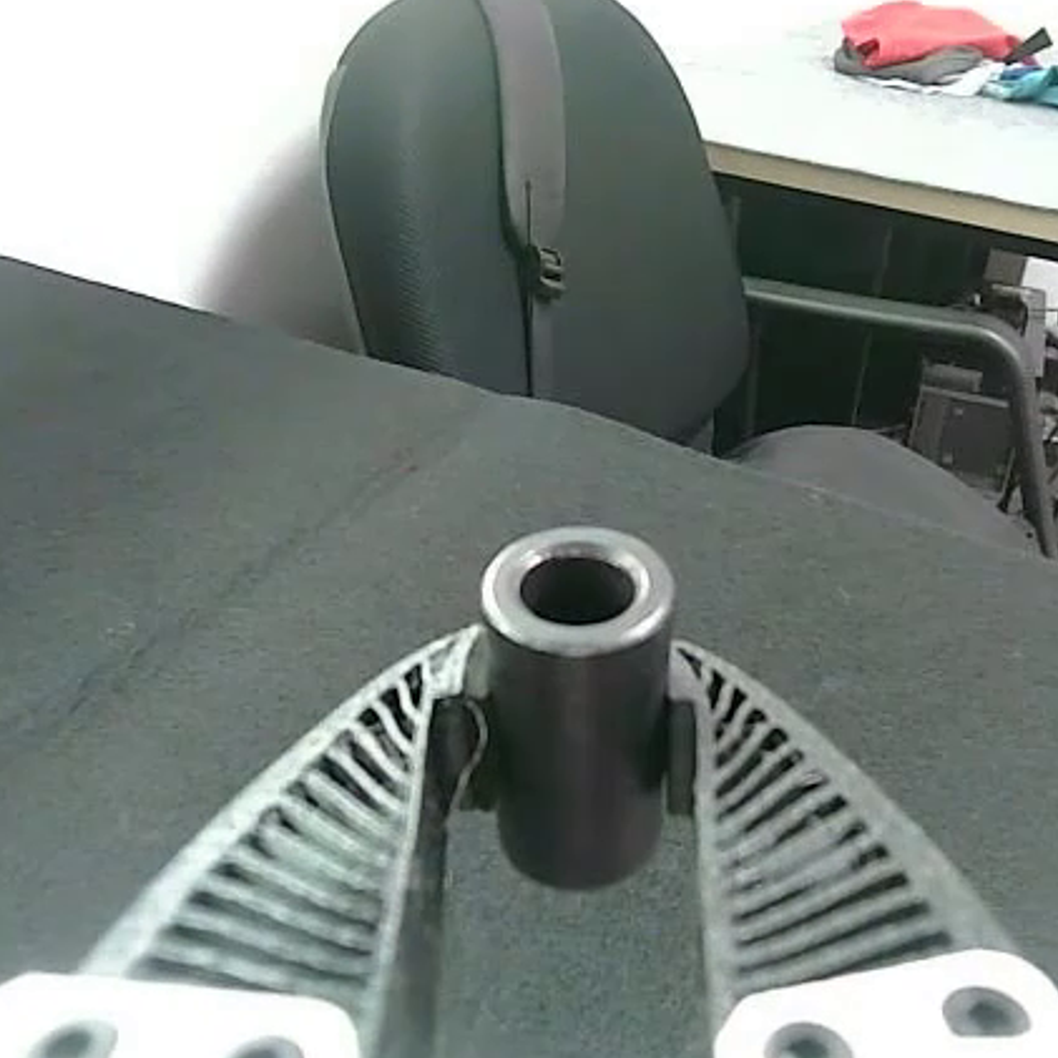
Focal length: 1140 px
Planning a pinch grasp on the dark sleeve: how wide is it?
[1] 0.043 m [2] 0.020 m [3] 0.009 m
2

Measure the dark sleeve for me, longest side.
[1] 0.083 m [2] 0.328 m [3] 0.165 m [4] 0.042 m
4

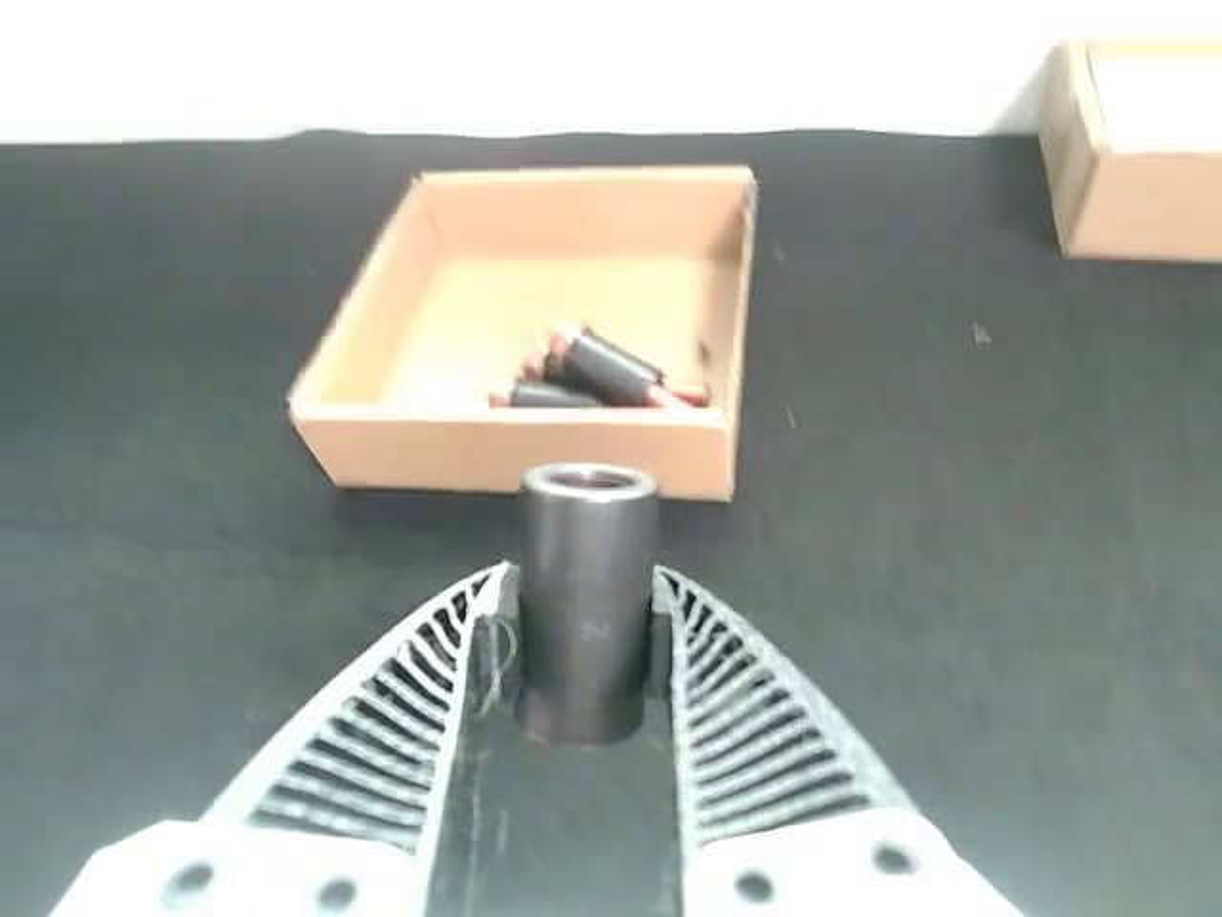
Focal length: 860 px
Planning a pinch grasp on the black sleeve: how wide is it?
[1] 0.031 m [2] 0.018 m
2

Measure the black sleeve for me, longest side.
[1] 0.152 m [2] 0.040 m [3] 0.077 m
2

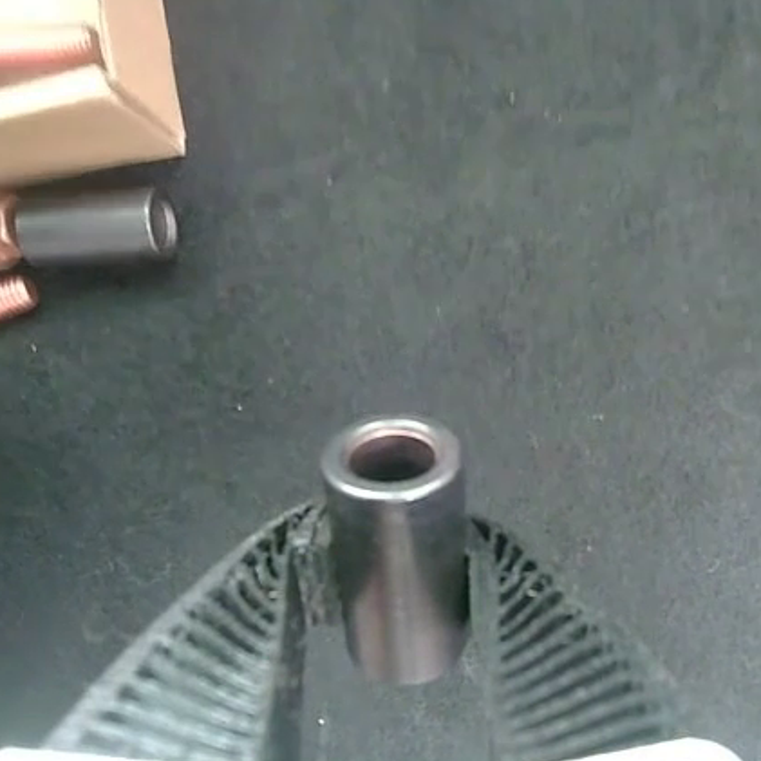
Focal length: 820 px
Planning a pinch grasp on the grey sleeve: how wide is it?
0.019 m

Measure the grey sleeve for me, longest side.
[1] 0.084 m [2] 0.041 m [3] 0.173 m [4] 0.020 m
2

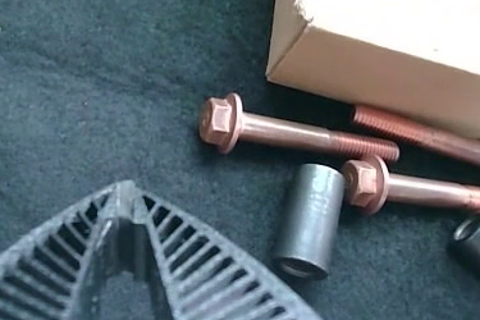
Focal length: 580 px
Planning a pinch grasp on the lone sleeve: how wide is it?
0.017 m

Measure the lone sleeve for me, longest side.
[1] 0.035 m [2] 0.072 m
1

